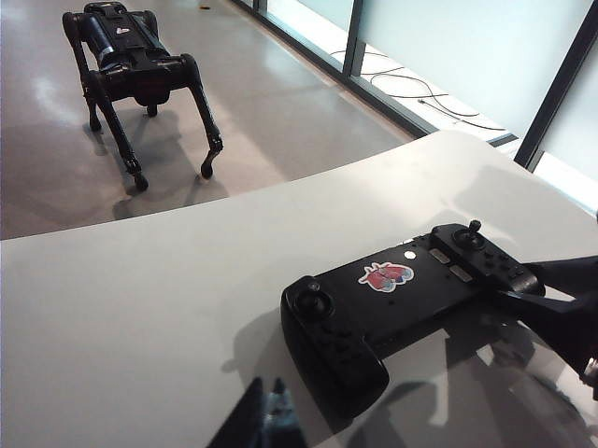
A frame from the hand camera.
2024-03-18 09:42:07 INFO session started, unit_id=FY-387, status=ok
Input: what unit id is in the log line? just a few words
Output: FY-387
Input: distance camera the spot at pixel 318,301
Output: 0.33 metres
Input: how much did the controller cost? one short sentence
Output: i can't tell the price from a photo.
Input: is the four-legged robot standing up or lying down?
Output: standing up
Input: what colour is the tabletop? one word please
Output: white
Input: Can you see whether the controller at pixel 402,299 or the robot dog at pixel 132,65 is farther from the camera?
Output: the robot dog
